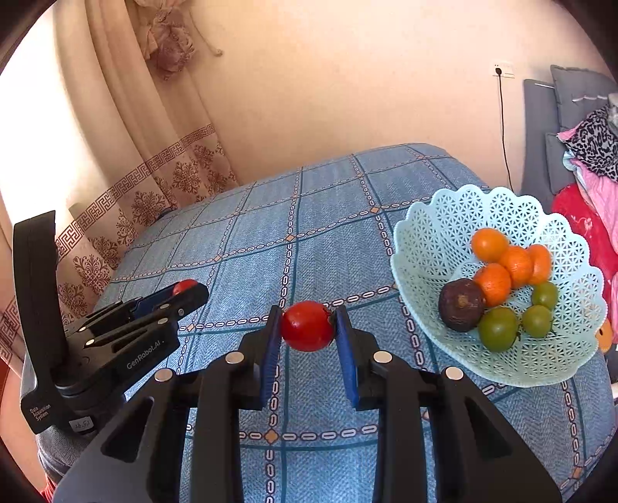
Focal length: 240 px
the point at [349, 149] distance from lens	106 cm
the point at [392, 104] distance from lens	89 cm
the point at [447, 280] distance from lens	20 cm
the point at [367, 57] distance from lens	76 cm
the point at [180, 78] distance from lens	77 cm
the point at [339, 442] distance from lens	14 cm
